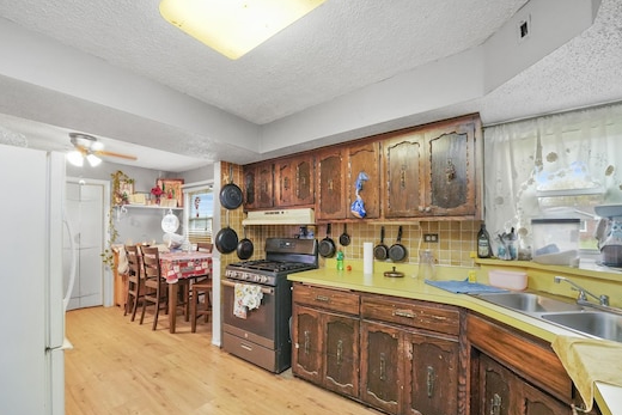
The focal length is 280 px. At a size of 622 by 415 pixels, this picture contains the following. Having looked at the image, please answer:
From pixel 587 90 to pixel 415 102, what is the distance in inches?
36.1

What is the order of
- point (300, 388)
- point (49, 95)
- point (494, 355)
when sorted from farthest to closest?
1. point (300, 388)
2. point (49, 95)
3. point (494, 355)

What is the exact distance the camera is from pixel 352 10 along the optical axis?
4.77 ft

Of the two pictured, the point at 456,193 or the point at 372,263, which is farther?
the point at 372,263

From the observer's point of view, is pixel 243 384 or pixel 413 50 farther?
pixel 243 384

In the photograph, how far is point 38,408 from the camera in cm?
133

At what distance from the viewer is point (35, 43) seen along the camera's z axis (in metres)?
1.61

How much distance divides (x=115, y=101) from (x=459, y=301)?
252 centimetres

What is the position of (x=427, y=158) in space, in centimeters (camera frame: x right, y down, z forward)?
(88, -36, 213)

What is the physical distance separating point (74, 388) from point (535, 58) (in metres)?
3.85

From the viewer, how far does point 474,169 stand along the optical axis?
1942 mm

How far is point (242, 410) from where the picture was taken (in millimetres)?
1959

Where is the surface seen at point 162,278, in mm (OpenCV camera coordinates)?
(-2005, 967, 3756)

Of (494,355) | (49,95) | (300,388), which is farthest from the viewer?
(300,388)

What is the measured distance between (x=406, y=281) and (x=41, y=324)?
2.24 m

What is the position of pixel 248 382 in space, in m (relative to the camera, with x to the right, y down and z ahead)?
(-0.54, 1.51, 2.33)

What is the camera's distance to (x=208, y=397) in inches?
83.4

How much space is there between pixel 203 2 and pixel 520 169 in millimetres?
2175

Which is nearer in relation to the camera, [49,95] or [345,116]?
[49,95]

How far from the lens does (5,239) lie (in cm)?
129

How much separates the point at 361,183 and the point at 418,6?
1.28 metres

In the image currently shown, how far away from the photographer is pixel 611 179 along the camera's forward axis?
1710 millimetres

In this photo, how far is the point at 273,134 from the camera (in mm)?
2850
